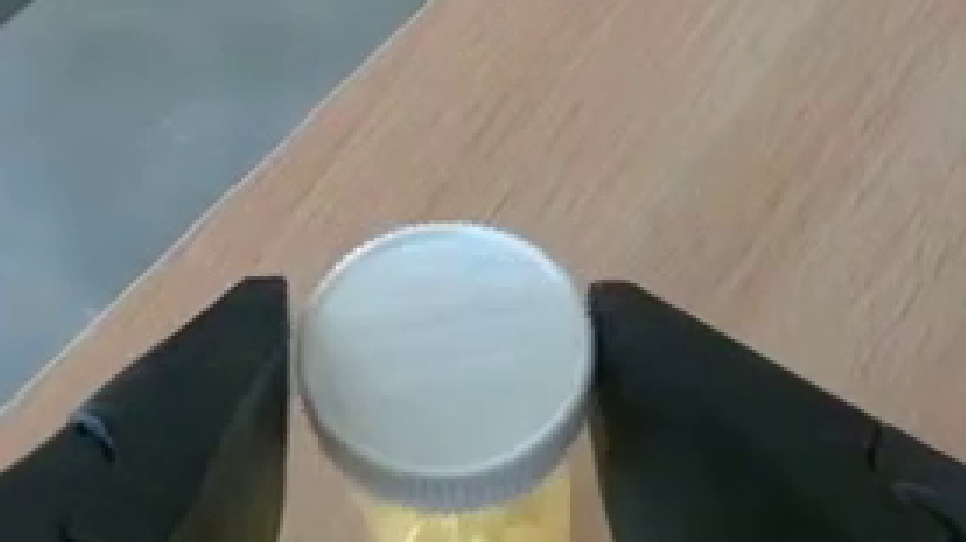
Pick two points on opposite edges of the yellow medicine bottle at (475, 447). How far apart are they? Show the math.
Actual size ~ 2.1 cm
Edge pixels: (323, 447), (572, 447)
Apparent size = 572 - 323 = 249 px
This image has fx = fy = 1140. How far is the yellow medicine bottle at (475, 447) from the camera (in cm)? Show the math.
Distance from the camera = focal length * actual size / apparent size = 1140 * 2.1 / 249 = 9.6 cm
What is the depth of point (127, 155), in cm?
156.0
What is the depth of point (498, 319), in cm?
9.9
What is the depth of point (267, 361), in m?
0.086
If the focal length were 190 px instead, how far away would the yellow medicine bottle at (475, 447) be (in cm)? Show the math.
Distance from the camera = focal length * actual size / apparent size = 190 * 2.1 / 249 = 1.6 cm
